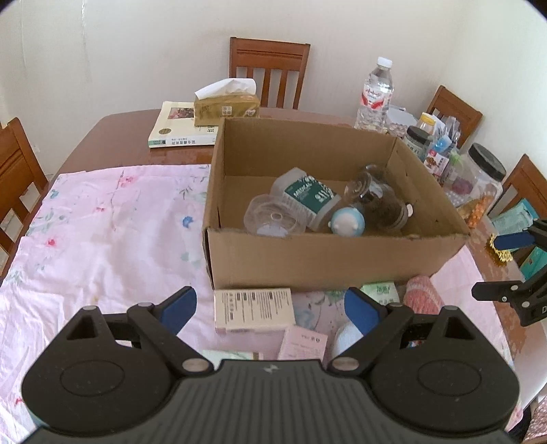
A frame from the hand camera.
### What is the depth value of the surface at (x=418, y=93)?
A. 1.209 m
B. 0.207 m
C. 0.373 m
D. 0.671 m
A.

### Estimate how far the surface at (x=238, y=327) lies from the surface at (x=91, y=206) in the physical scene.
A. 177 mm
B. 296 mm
B.

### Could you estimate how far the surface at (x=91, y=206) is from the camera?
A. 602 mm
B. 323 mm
B.

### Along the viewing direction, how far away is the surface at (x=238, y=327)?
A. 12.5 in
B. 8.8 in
B.

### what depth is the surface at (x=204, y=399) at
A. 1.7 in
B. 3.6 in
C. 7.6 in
A.

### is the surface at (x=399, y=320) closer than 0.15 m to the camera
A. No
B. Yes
B.

